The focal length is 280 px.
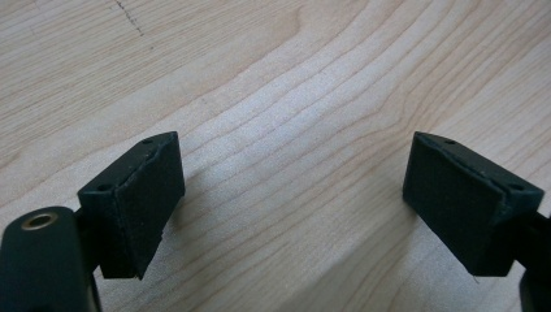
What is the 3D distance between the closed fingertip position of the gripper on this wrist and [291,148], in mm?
4

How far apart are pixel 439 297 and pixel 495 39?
0.410ft

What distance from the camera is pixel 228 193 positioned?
4.06 inches

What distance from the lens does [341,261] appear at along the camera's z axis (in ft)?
0.310

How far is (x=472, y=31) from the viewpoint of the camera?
0.138 m

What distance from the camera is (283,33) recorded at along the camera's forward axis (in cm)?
13.5

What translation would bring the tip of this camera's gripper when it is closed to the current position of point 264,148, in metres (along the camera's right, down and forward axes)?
(-0.009, 0.002, 0.003)

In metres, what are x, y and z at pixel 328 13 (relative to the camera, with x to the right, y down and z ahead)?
(0.026, -0.071, 0.140)

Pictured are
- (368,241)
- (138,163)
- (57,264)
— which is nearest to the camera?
(57,264)

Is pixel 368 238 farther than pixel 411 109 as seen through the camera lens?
No

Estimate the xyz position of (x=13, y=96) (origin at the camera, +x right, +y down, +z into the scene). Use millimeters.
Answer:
(-109, -25, 116)

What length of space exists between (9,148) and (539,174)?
0.204m

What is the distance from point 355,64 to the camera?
0.421ft

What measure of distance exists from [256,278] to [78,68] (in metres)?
0.117

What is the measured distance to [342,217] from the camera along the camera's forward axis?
0.330 ft

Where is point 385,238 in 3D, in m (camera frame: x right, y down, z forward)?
(0.038, 0.029, 0.098)

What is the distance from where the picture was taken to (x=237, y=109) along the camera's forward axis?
4.61 inches

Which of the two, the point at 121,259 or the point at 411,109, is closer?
the point at 121,259

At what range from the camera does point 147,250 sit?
0.073 metres

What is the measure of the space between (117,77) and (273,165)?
7.9 cm

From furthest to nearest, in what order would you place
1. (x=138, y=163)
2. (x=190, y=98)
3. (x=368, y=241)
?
(x=190, y=98), (x=368, y=241), (x=138, y=163)

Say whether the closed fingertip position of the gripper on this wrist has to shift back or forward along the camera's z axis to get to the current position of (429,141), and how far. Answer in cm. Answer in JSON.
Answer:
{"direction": "back", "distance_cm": 2.9}

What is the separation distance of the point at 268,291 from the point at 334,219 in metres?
0.033

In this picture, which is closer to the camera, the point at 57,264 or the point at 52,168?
the point at 57,264

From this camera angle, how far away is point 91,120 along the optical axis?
11.3 centimetres

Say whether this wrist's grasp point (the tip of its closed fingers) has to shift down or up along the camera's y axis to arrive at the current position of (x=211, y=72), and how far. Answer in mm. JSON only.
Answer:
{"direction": "up", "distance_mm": 32}

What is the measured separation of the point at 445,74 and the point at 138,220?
5.35 inches
